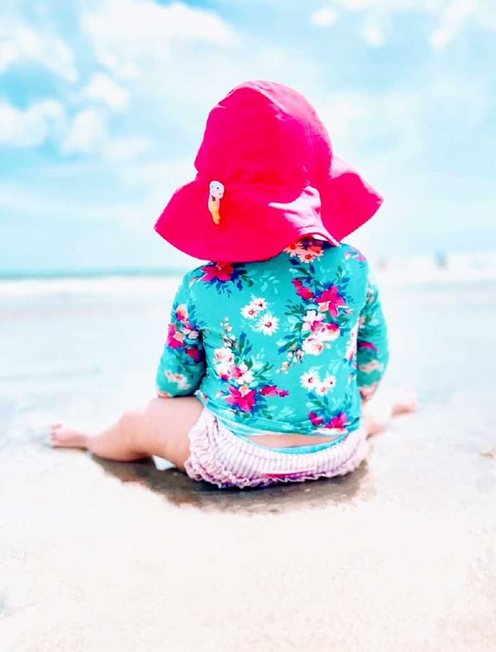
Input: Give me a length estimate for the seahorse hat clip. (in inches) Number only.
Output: 2.0
